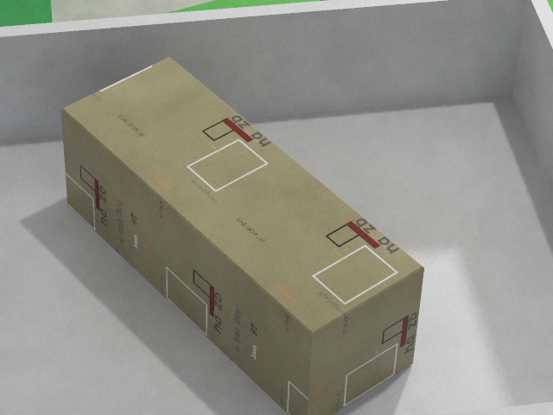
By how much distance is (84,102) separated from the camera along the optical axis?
927mm

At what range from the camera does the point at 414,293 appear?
85.8 centimetres

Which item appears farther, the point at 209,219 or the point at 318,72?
the point at 318,72

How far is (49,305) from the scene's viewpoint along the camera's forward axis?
36.17 inches

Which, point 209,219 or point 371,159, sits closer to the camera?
point 209,219

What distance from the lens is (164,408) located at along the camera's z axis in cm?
87.3

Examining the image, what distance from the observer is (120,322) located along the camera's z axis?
91.2 centimetres

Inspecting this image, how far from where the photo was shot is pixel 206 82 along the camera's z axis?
1003 mm

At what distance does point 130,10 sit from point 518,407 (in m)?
1.826

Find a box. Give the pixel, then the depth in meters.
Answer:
[242,239], 0.859 meters

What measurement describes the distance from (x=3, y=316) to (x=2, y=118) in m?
0.133

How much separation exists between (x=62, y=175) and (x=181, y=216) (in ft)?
0.459

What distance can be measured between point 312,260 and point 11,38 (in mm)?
221

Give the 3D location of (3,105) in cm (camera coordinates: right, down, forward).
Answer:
(-14.8, -5.5, 99.0)

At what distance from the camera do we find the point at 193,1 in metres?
2.569

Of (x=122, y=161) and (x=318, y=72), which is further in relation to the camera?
(x=318, y=72)

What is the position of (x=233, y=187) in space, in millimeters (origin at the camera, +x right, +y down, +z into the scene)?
(-21, -10, 885)

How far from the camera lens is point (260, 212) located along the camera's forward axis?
873mm
